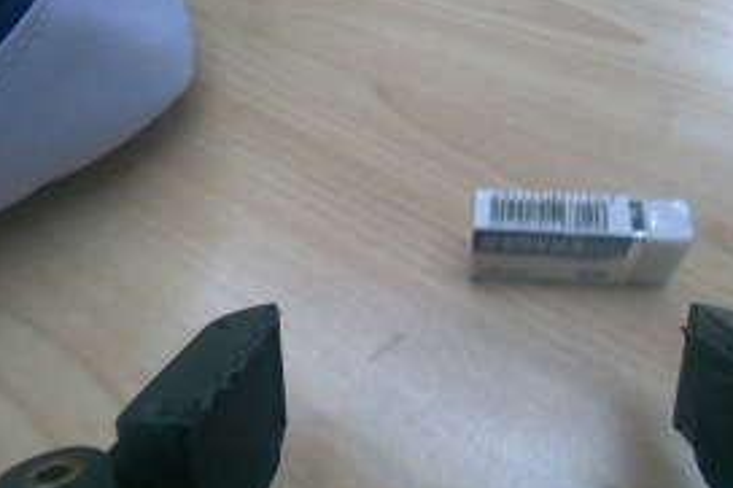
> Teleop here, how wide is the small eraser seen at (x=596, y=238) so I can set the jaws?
1.9 cm.
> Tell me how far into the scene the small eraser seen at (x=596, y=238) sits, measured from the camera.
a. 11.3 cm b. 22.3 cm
a
